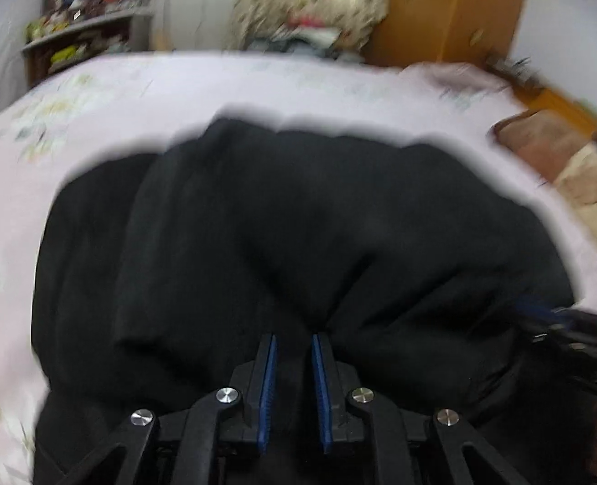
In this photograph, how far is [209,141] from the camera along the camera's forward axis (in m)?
0.161

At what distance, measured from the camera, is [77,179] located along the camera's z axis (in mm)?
143

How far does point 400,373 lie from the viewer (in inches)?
4.54

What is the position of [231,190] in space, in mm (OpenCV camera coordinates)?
(-36, -28, 148)

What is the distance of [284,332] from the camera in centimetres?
11.9

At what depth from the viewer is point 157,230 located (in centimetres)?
12.2

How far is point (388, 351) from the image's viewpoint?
4.69 inches

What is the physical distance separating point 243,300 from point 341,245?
0.055 m

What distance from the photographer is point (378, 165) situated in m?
0.182

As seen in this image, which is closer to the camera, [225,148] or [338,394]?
[338,394]

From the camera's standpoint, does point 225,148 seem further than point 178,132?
No

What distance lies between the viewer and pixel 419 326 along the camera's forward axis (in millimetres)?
130

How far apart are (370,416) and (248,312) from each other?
0.069 m

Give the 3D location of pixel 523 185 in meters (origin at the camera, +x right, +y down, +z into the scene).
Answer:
(0.523, -0.148, 0.489)

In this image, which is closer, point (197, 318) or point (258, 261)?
point (197, 318)

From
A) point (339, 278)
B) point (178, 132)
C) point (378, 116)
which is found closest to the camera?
point (339, 278)

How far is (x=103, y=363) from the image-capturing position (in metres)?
0.087

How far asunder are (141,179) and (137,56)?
985mm

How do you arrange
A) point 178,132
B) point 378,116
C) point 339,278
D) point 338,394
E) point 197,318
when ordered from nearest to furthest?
point 338,394 → point 197,318 → point 339,278 → point 178,132 → point 378,116

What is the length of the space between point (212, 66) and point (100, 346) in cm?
75.8

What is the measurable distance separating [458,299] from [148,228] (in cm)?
16.5

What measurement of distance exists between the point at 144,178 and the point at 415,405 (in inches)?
7.50

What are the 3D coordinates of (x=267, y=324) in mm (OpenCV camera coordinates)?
(-14, 36, 118)
